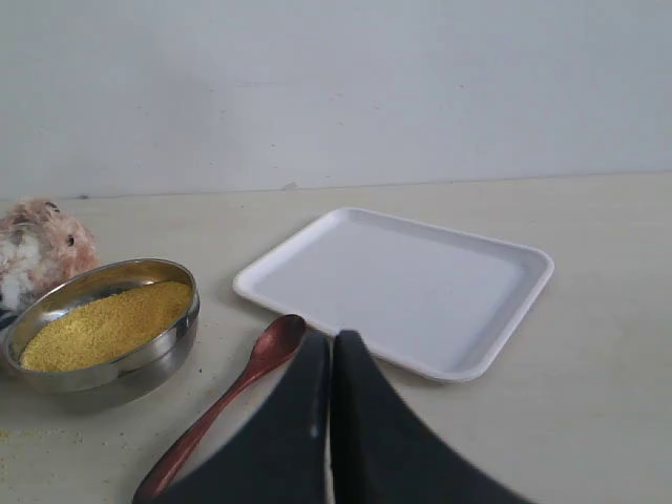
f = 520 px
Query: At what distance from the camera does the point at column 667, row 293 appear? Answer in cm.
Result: 42.7
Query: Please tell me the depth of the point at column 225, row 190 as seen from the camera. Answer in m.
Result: 0.738
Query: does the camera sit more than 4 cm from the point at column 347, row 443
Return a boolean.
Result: True
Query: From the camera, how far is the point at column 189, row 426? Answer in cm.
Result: 36.4
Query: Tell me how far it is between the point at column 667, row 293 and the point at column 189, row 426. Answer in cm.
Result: 38.8
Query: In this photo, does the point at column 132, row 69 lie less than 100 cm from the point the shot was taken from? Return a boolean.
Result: True
